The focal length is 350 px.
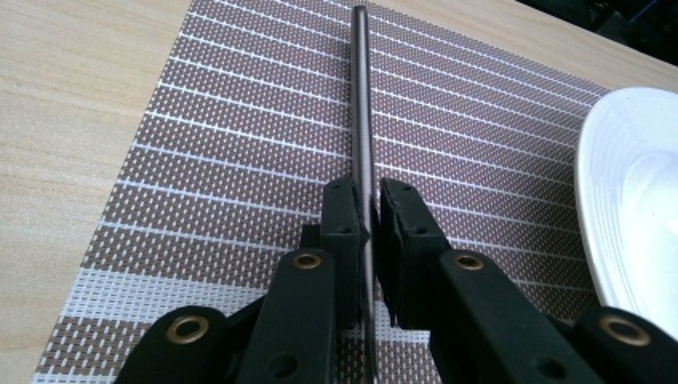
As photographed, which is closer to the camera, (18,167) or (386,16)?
(18,167)

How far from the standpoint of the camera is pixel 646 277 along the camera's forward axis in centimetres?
13.9

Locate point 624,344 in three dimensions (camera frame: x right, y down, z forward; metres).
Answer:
(0.044, 0.023, 0.052)

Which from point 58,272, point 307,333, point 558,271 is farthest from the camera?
point 558,271

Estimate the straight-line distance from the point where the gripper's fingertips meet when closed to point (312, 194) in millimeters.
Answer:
20

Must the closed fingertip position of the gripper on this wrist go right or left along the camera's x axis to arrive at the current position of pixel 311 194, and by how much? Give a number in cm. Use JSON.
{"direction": "left", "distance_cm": 1.9}

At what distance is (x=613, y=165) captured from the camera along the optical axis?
12.8cm

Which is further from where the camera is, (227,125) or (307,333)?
(227,125)

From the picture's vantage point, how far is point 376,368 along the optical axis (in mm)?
82

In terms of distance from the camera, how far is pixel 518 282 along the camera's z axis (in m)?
0.126

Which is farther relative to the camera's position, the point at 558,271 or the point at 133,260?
the point at 558,271

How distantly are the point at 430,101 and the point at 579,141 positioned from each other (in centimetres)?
6.2

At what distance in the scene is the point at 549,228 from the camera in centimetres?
14.5

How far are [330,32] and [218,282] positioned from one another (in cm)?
11.9

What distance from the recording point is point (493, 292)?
0.202ft

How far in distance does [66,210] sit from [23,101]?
0.037 metres

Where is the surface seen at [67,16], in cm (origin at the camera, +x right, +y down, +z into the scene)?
(-9.0, -5.8, 11.5)

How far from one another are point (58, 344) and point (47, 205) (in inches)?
1.37

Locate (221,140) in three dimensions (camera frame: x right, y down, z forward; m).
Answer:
(-0.038, -0.017, 0.112)

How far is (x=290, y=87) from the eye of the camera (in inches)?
5.23

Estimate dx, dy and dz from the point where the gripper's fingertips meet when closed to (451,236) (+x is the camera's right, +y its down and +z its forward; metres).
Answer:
(0.029, 0.009, 0.007)

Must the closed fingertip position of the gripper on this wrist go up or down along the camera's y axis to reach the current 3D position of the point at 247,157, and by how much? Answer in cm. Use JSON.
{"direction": "up", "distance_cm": 1.8}

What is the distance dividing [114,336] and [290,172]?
0.212ft

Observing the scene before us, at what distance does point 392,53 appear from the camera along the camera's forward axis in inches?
6.49

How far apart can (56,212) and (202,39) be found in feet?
0.256

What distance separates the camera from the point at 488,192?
142 mm

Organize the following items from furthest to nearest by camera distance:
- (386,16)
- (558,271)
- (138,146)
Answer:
(386,16) > (558,271) > (138,146)
